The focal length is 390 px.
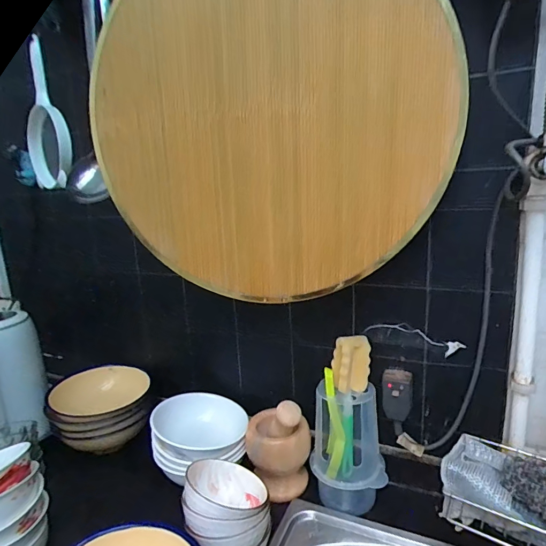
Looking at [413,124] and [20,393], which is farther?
[20,393]

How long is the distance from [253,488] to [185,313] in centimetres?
34.6

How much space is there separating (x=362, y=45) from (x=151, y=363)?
0.703 m

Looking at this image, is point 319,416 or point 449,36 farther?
point 319,416

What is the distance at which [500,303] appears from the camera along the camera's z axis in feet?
1.761

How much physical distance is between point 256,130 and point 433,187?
0.734 feet

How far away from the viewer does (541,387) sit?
527 millimetres

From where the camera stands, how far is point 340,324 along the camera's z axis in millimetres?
637

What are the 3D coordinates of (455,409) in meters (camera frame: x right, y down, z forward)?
(0.272, 0.204, 0.586)

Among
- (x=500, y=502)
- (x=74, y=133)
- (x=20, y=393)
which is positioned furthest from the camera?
(x=20, y=393)

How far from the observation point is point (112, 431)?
69.3 centimetres

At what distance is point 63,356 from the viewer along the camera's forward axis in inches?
35.81

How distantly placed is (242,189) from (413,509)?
537mm

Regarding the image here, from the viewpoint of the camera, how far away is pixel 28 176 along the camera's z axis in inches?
34.55

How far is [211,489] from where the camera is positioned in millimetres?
549

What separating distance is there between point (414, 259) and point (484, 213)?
0.108 m

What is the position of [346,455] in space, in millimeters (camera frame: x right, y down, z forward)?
(110, 274, 590)

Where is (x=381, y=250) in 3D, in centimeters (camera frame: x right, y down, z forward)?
(13.5, -2.8, 49.1)

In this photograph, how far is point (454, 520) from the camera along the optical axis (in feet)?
1.416

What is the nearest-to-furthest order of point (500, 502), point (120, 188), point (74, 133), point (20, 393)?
point (500, 502), point (120, 188), point (74, 133), point (20, 393)

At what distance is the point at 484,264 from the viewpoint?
53.3 cm

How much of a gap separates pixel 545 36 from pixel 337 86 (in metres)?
0.247

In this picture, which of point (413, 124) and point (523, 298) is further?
point (523, 298)
